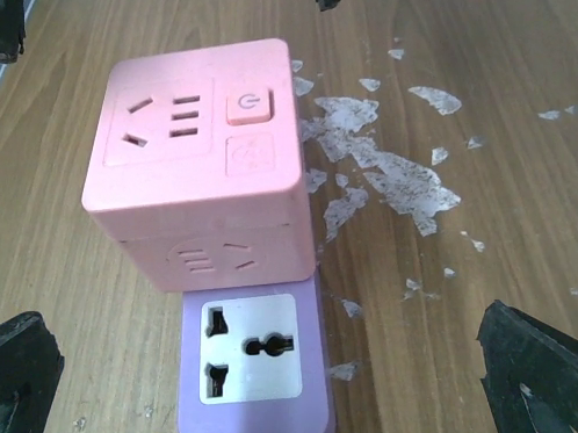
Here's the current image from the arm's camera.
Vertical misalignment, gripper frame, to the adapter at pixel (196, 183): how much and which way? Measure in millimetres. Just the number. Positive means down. -19
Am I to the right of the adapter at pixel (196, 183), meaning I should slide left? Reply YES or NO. YES
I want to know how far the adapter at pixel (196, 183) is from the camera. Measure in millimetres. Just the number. 117
